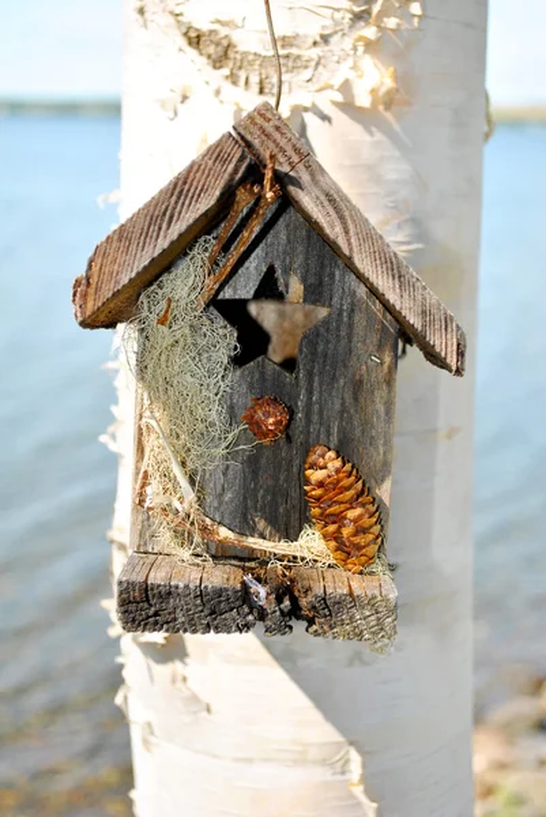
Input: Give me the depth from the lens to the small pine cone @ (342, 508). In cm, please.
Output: 49.3 cm
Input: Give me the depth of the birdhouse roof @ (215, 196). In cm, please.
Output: 47.4 cm
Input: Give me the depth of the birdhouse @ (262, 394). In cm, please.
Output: 50.8 cm
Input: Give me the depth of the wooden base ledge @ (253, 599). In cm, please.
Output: 48.4 cm
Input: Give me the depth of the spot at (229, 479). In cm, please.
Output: 51.3 cm
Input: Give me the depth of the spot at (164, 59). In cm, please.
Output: 53.8 cm
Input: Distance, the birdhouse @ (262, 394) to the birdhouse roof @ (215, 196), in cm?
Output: 7.4 cm
